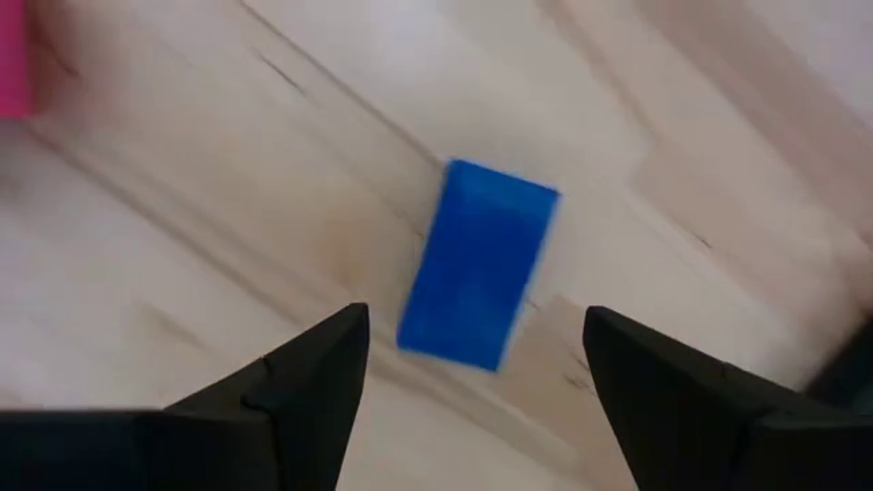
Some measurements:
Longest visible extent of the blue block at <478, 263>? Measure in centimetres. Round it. 6 centimetres.
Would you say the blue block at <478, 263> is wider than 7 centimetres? No.
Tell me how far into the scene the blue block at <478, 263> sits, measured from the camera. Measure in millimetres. 134 millimetres.
